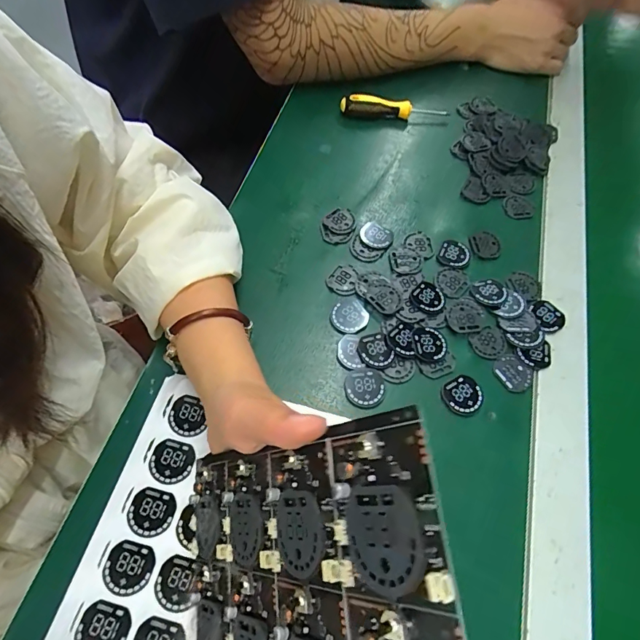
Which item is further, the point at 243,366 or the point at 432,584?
the point at 243,366

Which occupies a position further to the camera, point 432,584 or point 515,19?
point 515,19

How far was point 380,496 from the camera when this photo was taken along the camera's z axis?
0.445 ft

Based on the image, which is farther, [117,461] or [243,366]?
[117,461]

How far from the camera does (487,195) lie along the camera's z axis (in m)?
0.439

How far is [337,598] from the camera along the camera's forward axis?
14.8 cm

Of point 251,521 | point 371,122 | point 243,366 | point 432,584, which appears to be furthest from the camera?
point 371,122

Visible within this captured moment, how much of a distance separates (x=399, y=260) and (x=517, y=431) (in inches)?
6.86

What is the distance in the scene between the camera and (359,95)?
46.8 cm

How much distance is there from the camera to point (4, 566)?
0.305m

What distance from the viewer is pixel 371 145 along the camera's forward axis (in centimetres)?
46.6

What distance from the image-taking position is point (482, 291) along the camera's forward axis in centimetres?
38.2

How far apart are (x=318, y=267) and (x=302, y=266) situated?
0.050 feet

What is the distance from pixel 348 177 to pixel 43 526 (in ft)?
1.319

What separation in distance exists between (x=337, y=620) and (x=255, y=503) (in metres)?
0.066

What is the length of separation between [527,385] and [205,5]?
1.563 feet

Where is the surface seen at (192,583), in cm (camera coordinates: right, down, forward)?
(-7.9, 16.3, 26.6)

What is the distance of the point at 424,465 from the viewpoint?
0.412 ft

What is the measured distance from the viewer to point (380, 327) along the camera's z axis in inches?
14.19

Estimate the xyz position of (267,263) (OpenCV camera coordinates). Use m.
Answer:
(-0.048, -0.051, 0.391)

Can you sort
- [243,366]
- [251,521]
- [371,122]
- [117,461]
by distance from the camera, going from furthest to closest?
[371,122], [117,461], [243,366], [251,521]

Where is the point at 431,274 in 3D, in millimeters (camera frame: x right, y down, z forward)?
(101, -41, 390)

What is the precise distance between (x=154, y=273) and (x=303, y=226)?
16.4cm
